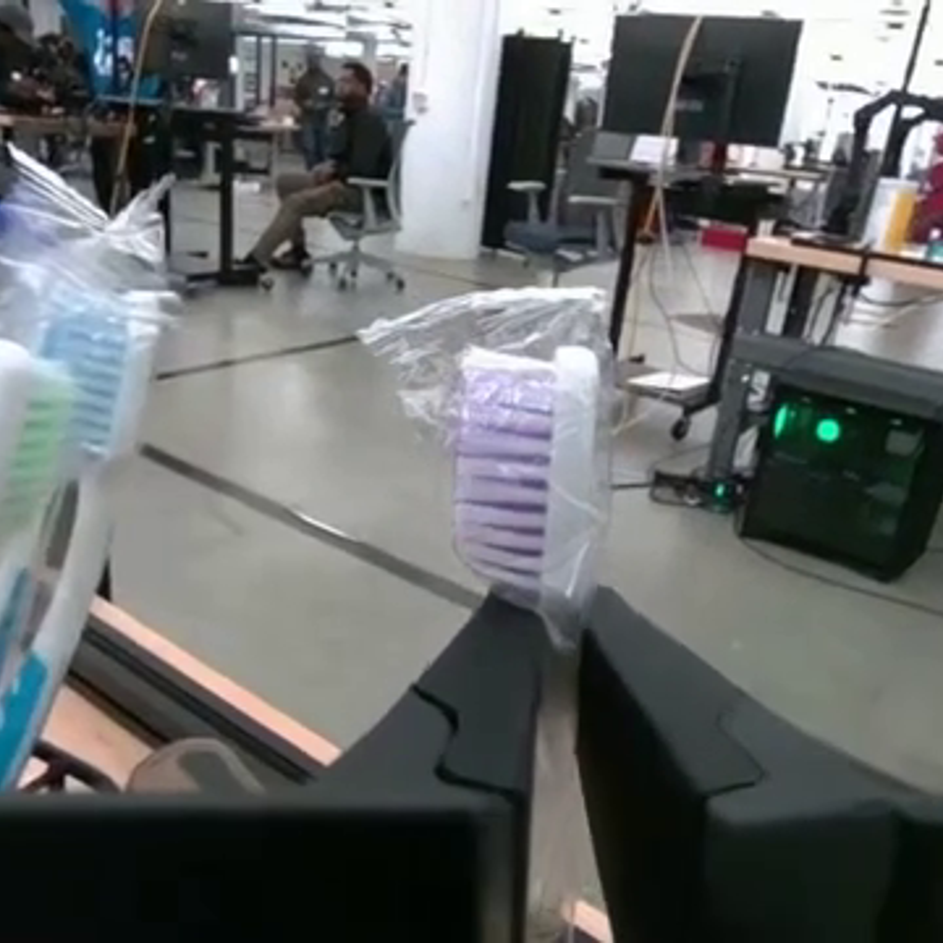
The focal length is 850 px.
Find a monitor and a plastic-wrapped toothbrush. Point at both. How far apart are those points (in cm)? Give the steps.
Monitor: pixel (189, 48), depth ≈ 429.4 cm
Plastic-wrapped toothbrush: pixel (100, 344), depth ≈ 11.9 cm
Offset across the image ≈ 254.8 cm
Depth offset = 429.4 - 11.9 = 417.5 cm
Total distance = sqrt(offset across the image^2 + depth offset^2) = sqrt(254.8^2 + 417.5^2) = 489.1 cm
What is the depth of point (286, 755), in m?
0.281
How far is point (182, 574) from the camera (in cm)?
206.3
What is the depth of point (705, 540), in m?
2.648
